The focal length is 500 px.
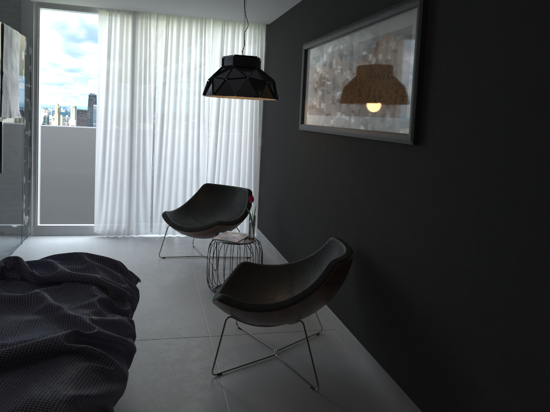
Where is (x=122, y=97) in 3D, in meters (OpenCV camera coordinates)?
(-1.67, -1.19, 5.42)

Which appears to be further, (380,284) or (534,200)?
(380,284)

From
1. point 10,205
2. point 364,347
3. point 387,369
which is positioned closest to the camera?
point 387,369

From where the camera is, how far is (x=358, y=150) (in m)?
3.12

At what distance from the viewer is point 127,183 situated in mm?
5603

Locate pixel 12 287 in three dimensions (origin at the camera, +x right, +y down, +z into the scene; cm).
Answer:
(-129, 40, 250)

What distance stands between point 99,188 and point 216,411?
365cm

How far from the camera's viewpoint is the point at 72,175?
218 inches

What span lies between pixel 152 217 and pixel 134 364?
296cm

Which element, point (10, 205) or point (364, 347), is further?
point (10, 205)

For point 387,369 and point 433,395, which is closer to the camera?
point 433,395

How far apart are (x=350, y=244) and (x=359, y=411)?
3.36 feet

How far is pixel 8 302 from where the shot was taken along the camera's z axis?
2.28 m

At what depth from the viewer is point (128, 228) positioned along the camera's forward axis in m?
5.64

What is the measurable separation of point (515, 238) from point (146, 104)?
4.52 metres

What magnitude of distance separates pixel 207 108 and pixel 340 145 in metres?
2.62

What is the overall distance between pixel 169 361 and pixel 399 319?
1.33 m

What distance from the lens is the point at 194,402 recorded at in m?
2.58

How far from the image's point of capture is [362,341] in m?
3.08

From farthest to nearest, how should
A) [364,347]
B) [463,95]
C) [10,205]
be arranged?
[10,205], [364,347], [463,95]

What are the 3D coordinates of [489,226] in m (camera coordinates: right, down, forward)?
(0.82, 0.08, 1.92)

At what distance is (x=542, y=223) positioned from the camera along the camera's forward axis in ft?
5.46

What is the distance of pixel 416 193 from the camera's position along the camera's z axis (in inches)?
96.0
